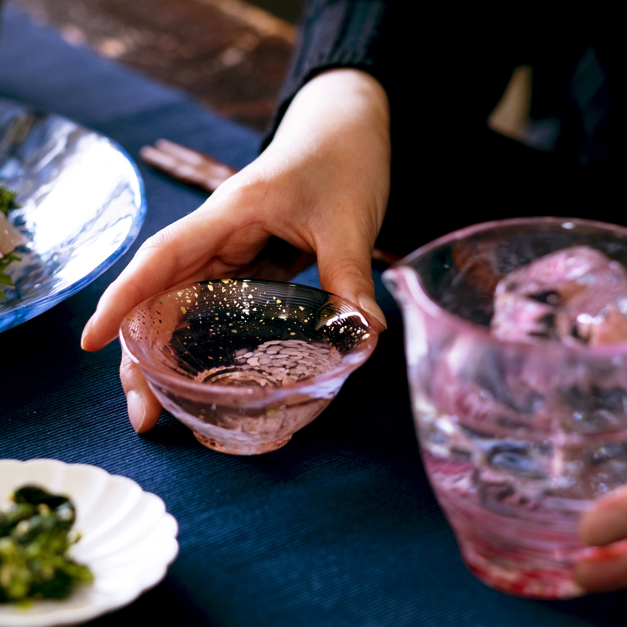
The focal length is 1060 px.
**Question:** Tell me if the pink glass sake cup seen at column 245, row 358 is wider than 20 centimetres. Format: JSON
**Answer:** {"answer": false}

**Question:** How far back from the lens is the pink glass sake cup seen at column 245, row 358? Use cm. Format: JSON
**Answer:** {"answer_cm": 37.1}

